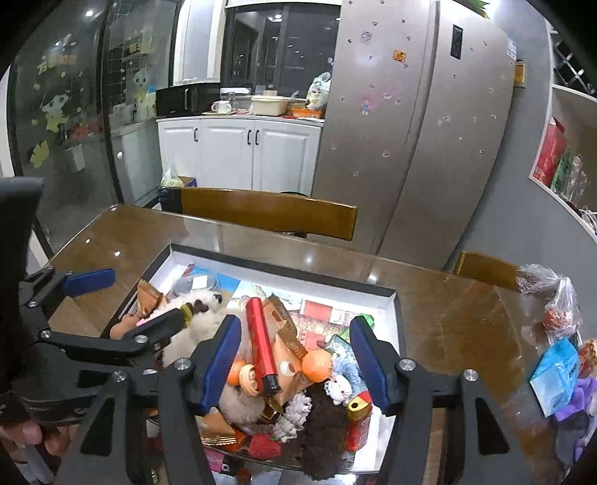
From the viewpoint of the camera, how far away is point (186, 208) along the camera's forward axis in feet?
1.590

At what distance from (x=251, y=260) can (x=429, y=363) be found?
26.6cm

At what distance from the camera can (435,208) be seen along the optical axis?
1.013 metres

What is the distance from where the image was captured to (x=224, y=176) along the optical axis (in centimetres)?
163.7

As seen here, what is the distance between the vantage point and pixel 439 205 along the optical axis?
0.994 metres

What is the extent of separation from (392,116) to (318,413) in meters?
1.077

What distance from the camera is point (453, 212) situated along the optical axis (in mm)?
991

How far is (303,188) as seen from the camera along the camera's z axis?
158.6cm

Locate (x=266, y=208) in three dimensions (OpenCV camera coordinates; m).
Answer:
(-0.060, -0.106, 0.485)

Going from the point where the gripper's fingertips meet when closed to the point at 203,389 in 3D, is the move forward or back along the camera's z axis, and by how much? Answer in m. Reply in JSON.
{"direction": "back", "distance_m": 0.062}

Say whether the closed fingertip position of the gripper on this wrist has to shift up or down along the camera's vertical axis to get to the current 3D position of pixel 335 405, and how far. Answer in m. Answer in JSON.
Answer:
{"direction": "down", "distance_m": 0.074}

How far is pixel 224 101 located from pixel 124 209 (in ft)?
4.587

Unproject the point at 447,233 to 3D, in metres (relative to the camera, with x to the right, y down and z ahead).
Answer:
(0.861, -0.135, 1.075)

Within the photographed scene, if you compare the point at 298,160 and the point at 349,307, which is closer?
the point at 349,307

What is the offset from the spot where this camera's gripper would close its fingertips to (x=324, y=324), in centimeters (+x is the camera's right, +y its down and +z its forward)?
(3.5, 4.1, 12.8)

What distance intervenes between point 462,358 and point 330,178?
1.001 metres

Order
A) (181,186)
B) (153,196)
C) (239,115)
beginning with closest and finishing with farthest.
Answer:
1. (239,115)
2. (181,186)
3. (153,196)

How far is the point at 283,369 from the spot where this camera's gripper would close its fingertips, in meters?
0.050

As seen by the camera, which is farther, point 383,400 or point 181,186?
point 181,186

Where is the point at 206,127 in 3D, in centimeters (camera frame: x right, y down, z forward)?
(-63.3, -94.8, 138.7)

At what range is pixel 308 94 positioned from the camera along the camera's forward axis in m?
1.304

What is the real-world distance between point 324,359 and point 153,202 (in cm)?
223.5

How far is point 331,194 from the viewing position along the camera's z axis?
113.5 cm

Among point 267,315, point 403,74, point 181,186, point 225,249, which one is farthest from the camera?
point 181,186

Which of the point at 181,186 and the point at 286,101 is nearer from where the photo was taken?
the point at 286,101

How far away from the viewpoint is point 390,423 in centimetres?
17.1

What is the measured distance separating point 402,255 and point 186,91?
1844 mm
